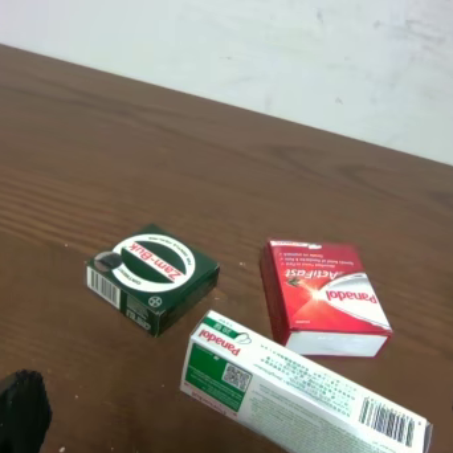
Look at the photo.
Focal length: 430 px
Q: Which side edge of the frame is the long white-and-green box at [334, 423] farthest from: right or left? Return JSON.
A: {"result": "left"}
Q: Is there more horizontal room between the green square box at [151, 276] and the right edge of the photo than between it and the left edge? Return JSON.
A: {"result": "yes"}
